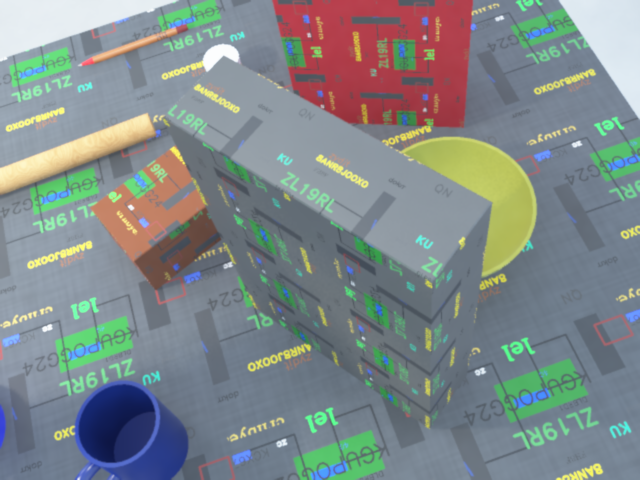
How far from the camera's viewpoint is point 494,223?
70.6cm

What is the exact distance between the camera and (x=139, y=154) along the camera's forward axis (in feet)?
2.621

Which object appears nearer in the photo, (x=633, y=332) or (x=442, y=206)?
(x=442, y=206)

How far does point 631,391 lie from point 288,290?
0.291 m

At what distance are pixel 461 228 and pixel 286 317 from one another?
28.2 centimetres

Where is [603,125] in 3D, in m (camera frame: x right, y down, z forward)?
(0.272, -0.110, 0.749)

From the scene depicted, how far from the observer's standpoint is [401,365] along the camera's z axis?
539mm

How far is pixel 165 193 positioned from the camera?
2.285 feet

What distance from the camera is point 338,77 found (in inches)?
28.49

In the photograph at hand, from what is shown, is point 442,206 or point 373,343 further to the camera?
point 373,343

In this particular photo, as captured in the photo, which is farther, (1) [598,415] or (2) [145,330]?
(2) [145,330]

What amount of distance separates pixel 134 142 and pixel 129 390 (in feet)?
0.935

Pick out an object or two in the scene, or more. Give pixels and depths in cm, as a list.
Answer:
- pen (136, 45): 86.2 cm

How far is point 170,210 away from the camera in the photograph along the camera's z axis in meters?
0.687

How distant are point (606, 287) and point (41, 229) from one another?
1.744 ft

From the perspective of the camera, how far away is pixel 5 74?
0.873m

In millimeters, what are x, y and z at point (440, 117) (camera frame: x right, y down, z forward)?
(116, -118, 757)

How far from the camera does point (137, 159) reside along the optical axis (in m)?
0.796
